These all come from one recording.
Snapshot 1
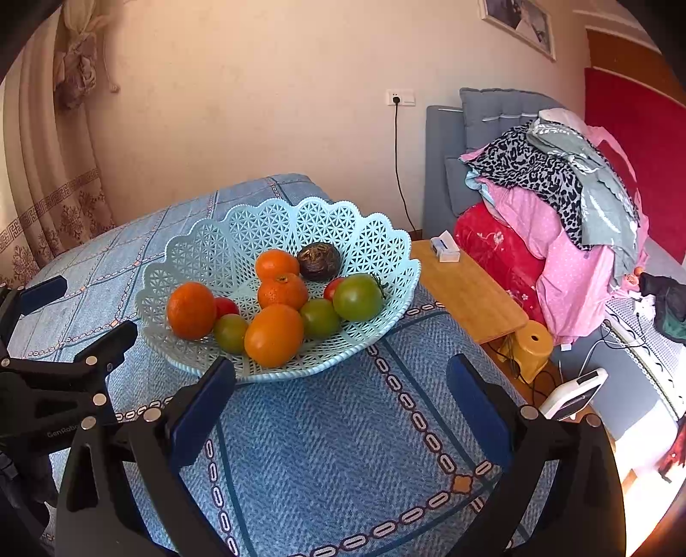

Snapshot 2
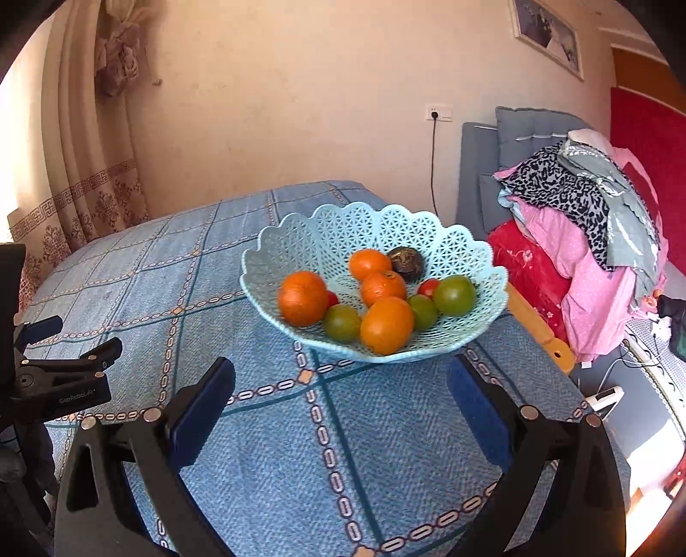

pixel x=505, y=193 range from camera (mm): 1136
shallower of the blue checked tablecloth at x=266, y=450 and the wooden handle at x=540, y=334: blue checked tablecloth
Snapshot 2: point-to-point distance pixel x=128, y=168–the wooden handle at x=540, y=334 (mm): 1839
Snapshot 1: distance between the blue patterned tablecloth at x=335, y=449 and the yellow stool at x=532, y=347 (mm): 1017
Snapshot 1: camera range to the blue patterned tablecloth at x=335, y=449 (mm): 126
